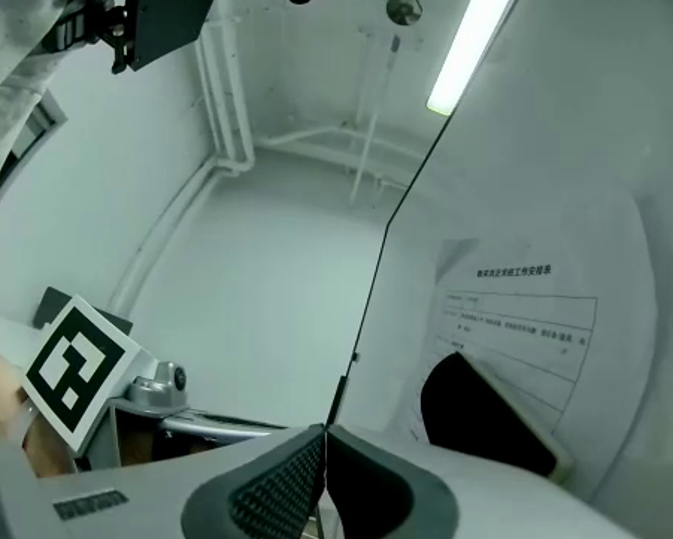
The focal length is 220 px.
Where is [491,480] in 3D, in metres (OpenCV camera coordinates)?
(0.045, 0.056, 0.039)

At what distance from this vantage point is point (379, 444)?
0.072 m

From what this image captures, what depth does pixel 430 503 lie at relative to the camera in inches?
1.36

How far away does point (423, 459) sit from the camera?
57mm

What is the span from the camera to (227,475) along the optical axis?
0.143 feet

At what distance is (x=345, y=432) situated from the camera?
8.6cm

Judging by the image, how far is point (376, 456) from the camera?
0.202 ft

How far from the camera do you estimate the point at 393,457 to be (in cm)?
6.0

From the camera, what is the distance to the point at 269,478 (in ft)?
0.161

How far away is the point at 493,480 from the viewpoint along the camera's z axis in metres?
0.039

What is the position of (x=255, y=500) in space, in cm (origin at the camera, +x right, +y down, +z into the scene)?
(-2.3, 6.6, 4.2)
